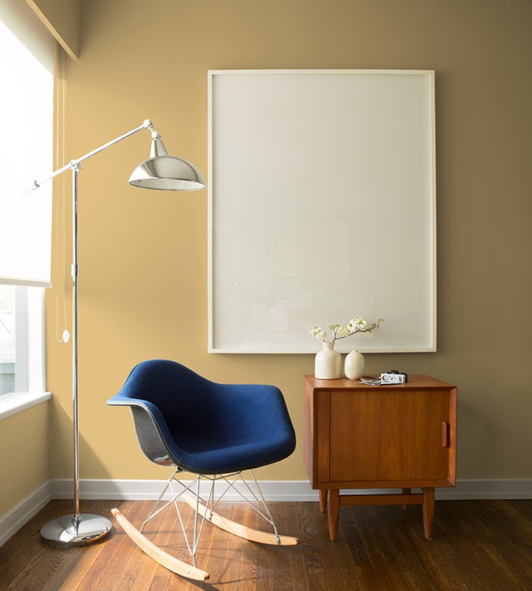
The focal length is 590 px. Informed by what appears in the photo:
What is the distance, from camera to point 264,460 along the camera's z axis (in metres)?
2.49

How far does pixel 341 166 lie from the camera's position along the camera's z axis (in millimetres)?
3350

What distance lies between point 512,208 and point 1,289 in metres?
2.84

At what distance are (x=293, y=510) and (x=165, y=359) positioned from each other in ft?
3.55

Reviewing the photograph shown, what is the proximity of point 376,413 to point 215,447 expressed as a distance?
781 mm

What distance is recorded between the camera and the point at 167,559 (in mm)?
2498

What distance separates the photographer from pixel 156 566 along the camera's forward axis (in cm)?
253

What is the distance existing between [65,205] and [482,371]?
258 cm

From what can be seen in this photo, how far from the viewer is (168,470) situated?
132 inches

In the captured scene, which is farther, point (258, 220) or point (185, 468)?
point (258, 220)

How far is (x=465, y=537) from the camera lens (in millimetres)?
2820

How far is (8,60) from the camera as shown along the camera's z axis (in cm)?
288

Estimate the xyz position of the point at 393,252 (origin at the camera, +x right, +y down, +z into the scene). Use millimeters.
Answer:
(720, -245, 3350)

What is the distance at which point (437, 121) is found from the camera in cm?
339

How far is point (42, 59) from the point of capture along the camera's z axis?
3.18m

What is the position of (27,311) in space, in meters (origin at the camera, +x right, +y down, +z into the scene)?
(-1.34, 0.09, 3.33)

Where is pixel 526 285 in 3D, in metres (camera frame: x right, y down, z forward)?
(1.50, -0.06, 3.39)

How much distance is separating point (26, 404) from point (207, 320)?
1.04 m

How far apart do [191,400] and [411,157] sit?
1814 millimetres

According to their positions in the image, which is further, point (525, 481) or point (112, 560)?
point (525, 481)

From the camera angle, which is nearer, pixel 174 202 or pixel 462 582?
pixel 462 582
